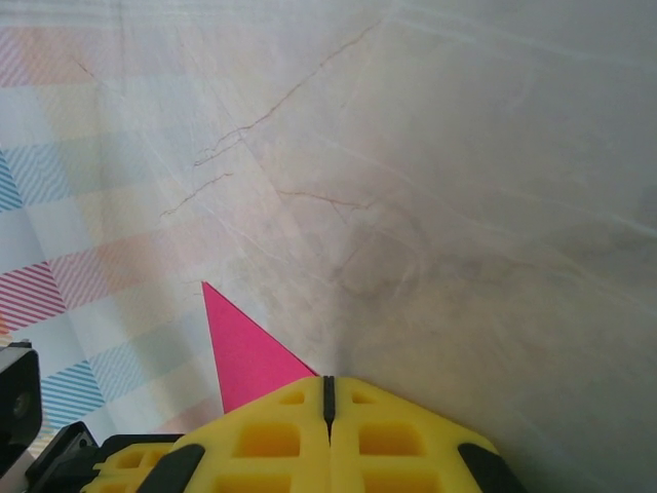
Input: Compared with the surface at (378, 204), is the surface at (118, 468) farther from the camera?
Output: yep
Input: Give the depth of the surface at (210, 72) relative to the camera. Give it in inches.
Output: Close to 3.7 inches.
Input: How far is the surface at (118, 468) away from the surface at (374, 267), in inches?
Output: Estimated: 6.6 inches.
